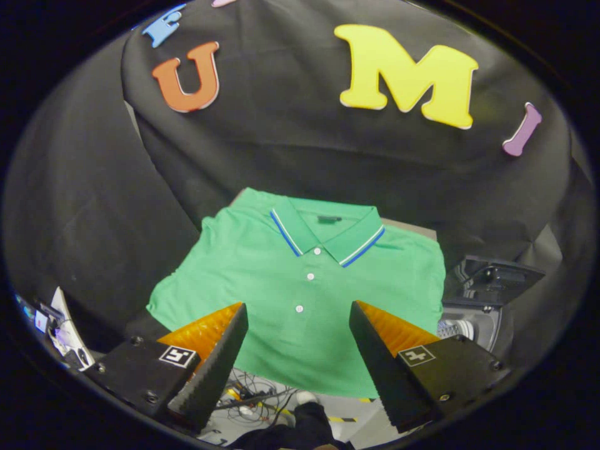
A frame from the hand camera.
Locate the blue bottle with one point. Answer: no blue bottle in this image
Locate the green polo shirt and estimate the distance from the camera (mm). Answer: column 302, row 294, 221 mm
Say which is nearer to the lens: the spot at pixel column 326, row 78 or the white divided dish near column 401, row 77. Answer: not in frame
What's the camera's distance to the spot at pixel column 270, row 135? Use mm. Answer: 620 mm
